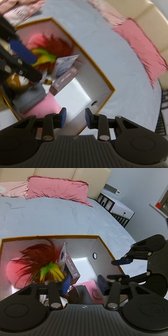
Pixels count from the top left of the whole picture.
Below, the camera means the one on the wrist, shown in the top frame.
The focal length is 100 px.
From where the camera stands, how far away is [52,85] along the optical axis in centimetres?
23.6

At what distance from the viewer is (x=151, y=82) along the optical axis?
745 mm

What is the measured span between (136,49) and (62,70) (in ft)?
2.64

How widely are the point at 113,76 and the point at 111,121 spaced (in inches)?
15.95

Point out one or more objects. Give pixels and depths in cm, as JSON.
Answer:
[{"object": "pink wallet", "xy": [44, 107], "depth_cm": 23.1}, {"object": "dark grey case", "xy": [30, 98], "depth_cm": 17.9}, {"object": "photo card box", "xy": [63, 80], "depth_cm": 25.6}, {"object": "orange-rimmed white box", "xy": [95, 73], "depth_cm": 26.2}]

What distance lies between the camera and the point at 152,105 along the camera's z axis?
63.1cm

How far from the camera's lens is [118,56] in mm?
574

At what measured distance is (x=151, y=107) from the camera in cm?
61.2

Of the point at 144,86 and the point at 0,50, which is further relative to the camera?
the point at 144,86

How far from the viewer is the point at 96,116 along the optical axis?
101 mm

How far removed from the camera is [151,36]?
2.602ft

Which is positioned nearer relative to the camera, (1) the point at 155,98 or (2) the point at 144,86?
(2) the point at 144,86

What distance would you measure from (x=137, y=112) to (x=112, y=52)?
38.5 centimetres

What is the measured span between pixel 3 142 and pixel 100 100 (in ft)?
0.79

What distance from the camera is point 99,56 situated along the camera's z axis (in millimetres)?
470

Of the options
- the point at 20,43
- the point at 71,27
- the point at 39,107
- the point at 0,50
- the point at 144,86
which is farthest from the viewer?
the point at 144,86

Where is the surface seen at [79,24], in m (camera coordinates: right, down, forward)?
(-0.021, -0.362, 0.504)

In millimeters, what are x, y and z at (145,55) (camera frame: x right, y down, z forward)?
(590, -272, 765)
